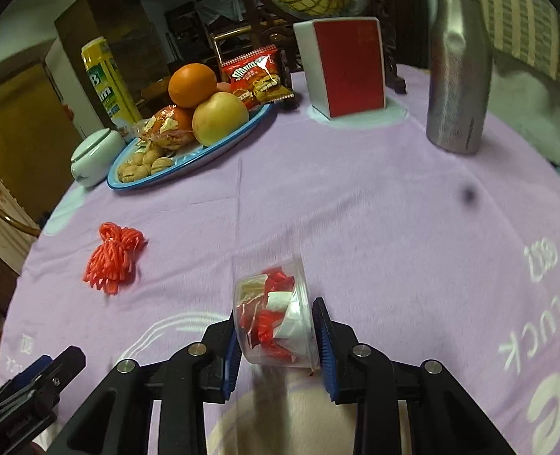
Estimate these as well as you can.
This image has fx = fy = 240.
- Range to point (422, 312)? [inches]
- Approx. 4.8 inches
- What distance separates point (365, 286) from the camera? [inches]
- Approx. 5.7 inches
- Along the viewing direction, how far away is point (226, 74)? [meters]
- Approx. 0.341 meters
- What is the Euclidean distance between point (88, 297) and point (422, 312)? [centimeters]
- Approx. 30.6 centimeters
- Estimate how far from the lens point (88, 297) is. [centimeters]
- Approx. 19.3 centimeters
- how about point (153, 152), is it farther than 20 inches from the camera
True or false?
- False
